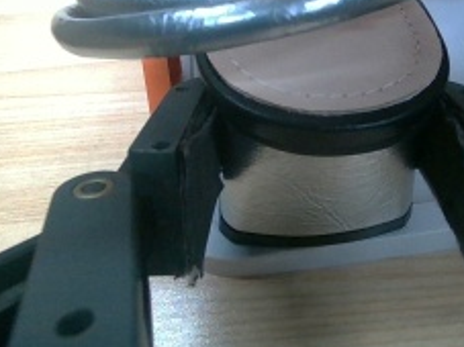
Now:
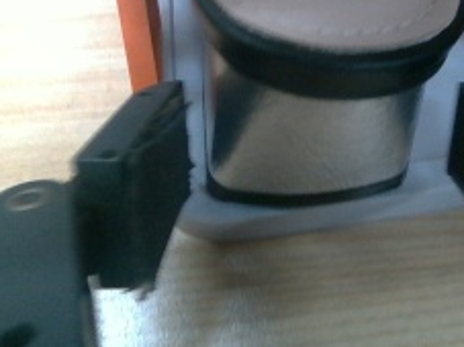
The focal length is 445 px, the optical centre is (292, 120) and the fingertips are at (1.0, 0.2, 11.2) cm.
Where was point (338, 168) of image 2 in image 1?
[338, 212]
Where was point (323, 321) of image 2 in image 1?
out of view
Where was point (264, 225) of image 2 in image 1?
[276, 263]
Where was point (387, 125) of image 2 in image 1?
[381, 174]
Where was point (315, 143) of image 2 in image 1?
[314, 192]
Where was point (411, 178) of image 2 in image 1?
[415, 220]
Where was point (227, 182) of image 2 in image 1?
[238, 225]
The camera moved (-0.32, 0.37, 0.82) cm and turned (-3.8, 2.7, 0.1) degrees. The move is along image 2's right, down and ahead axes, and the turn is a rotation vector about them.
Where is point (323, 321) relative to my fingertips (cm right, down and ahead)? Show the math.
In image 1: out of view, so can't triangulate
Estimated depth ~ 10.6 cm
Right of the camera = (x - centre x) * depth / focal length = (323 - 292) * 10.6 / 445 = 0.7 cm
Down from the camera = (y - centre y) * depth / focal length = (321 - 120) * 10.6 / 445 = 4.8 cm
Offset = (right, down, depth) - fingertips = (0.7, 4.8, 10.6) - (1.0, 0.2, 11.2) = (-0.3, 4.6, -0.6) cm
Is that point where the fingertips would close? no
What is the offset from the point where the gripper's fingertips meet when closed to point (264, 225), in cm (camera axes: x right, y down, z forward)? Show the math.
In image 1: (276, 263)
Lens distortion: small
With the camera's turn undone = (276, 263) rotated by (3.8, -2.7, -0.1) degrees = (256, 231)
Shift in x = 256 - 264 = -8 px, too small to triangulate
Estimated depth ~ 11.3 cm
Right of the camera = (x - centre x) * depth / focal length = (264 - 292) * 11.3 / 445 = -0.7 cm
Down from the camera = (y - centre y) * depth / focal length = (225 - 120) * 11.3 / 445 = 2.7 cm
Offset = (right, down, depth) - fingertips = (-0.7, 2.7, 11.3) - (1.0, 0.2, 11.2) = (-1.7, 2.5, 0.1) cm
Is that point where the fingertips would close? no
